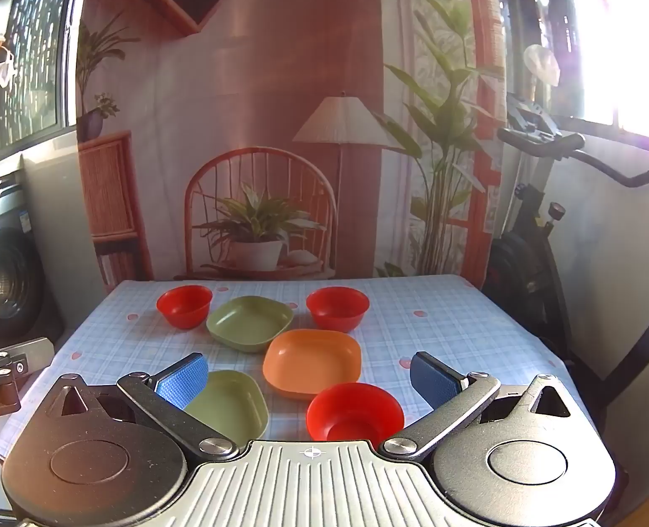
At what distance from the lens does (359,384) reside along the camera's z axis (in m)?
0.380

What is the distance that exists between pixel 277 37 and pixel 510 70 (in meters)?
0.728

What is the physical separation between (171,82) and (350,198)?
22.03 inches

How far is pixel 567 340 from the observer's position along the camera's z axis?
0.649m

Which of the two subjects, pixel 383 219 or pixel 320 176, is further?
pixel 383 219

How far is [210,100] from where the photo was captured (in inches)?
25.98

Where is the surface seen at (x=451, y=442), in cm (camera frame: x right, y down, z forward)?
(2.8, 3.8, 5.7)

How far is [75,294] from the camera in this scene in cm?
121.8

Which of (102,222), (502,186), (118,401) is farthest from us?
(502,186)

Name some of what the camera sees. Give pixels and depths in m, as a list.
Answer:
- counter (449, 324): 0.587 m

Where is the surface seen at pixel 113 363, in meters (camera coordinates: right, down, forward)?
(-0.374, 0.173, 0.447)

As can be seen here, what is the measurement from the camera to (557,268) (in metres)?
0.740

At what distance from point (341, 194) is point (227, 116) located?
0.352 m

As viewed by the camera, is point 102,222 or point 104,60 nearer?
point 104,60

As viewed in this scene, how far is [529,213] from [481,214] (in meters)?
0.176

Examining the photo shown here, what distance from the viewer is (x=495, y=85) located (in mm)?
689

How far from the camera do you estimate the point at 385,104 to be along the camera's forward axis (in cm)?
70.5

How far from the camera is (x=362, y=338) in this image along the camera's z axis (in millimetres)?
551
